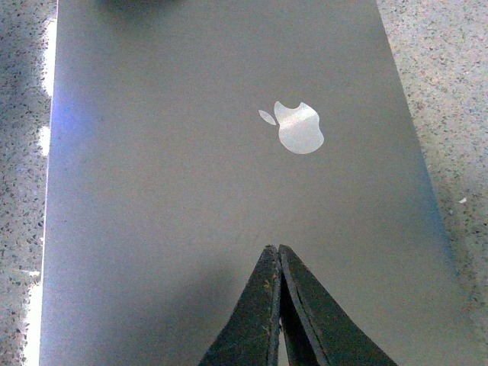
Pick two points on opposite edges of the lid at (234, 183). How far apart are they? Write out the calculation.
Actual size ≈ 23.9 cm
Opposite edges: (48, 183), (430, 183)
Apparent size = 430 - 48 = 382 px
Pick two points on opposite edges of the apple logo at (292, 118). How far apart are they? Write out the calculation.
Actual size ≈ 4.1 cm
Opposite edges: (279, 101), (315, 149)
Apparent size = sqrt((315 - 279)^2 + (149 - 101)^2) = 60 px
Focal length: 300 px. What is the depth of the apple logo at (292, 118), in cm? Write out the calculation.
Distance = focal length * actual size / apparent size = 300 * 4.1 / 60 = 20.5 cm
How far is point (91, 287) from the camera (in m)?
0.15
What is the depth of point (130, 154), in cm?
17.1
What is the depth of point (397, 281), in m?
0.18
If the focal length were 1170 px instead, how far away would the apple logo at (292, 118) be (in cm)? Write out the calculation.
Distance = focal length * actual size / apparent size = 1170 * 4.1 / 60 = 80.0 cm
